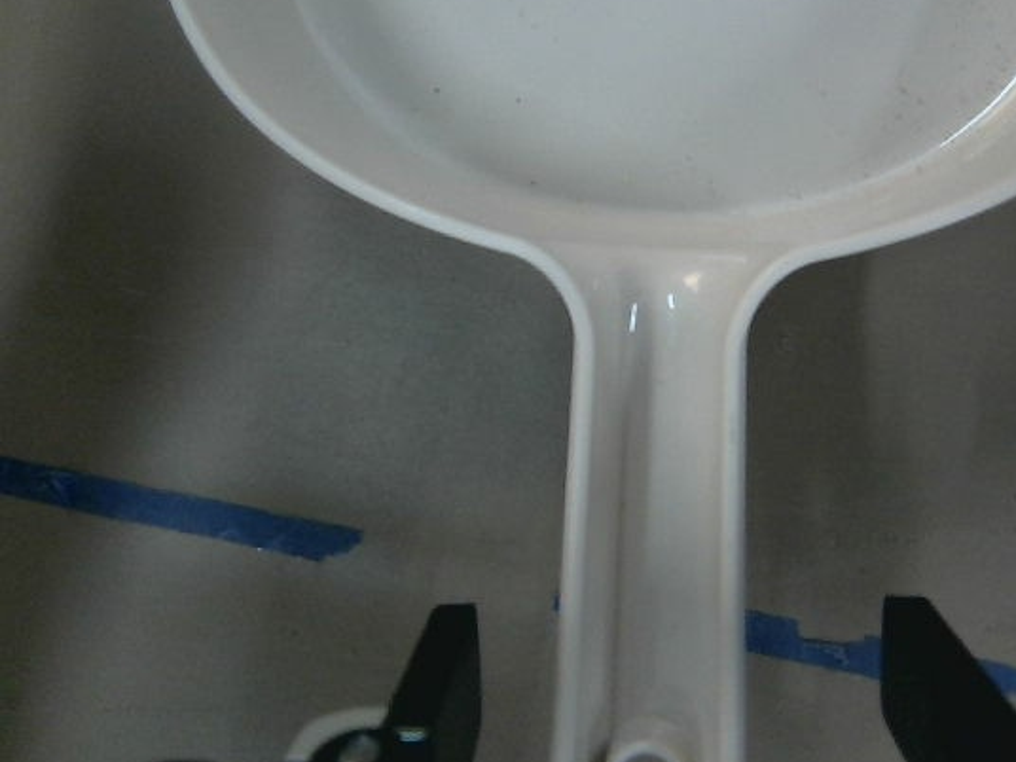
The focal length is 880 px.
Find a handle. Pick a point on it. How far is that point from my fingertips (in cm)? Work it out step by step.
Where the fingertips would meet: pixel (675, 637), depth ≈ 16.0 cm
Handle: pixel (654, 501), depth ≈ 15.2 cm
Forward = object depth - fingertip depth = 15.2 - 16.0 = -0.8 cm
Right of the fingertips ≈ -0.4 cm
Down from the fingertips ≈ -2.6 cm
Distance = √(forward² + right² + down²) = √((-0.8)² + (-0.4)² + (-2.6)²) = 2.7 cm
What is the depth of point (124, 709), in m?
0.23
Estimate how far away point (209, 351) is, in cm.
22.6
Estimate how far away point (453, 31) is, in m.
0.22
